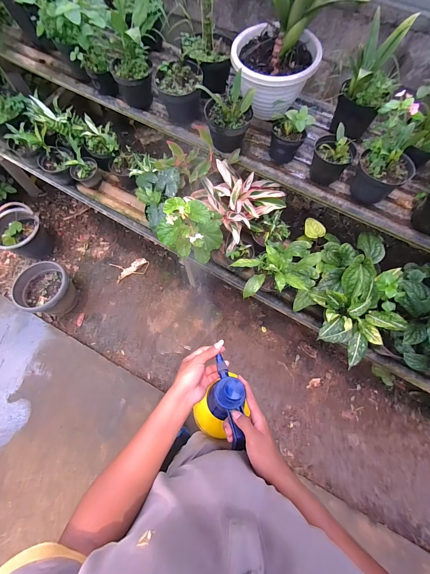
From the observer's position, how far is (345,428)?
1.31 m

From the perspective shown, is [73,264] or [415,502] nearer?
[415,502]

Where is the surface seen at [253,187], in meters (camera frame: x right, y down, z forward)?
(0.163, -0.423, 1.082)

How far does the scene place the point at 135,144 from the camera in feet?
6.92

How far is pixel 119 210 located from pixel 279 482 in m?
1.29

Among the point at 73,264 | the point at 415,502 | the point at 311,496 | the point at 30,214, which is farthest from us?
the point at 73,264

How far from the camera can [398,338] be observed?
0.92 m

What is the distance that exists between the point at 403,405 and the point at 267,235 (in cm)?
117.8

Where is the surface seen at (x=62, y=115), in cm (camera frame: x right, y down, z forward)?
(-75.8, -84.8, 126.0)

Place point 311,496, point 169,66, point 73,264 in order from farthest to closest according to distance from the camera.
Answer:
point 73,264 → point 169,66 → point 311,496

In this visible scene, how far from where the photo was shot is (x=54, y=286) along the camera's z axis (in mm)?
1499

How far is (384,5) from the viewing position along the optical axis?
1152mm

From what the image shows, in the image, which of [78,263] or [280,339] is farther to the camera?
[78,263]

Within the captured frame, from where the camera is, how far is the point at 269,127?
3.549ft

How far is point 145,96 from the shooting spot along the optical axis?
110.3cm

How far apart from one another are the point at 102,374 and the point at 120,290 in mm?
508

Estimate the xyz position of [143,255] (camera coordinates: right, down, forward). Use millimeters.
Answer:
(-488, -213, 1726)

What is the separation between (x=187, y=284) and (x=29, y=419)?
1109mm

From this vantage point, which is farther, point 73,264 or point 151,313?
point 73,264

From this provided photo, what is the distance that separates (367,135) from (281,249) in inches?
25.22

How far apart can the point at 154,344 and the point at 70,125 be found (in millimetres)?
1231

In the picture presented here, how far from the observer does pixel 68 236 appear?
1.79 metres

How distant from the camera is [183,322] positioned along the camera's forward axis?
1.54 metres
